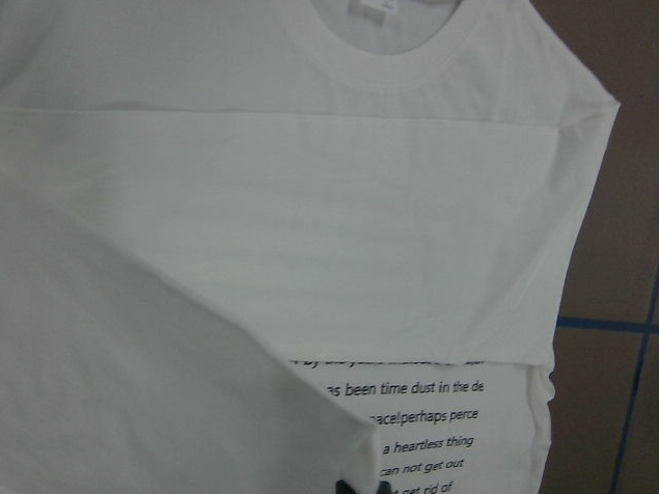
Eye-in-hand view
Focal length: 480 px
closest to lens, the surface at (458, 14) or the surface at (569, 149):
the surface at (458, 14)
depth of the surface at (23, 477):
25.4 cm
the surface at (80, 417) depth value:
25.6 cm
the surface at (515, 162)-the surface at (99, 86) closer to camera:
the surface at (99, 86)
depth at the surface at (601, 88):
45.3 cm
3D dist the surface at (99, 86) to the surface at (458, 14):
26.3 cm
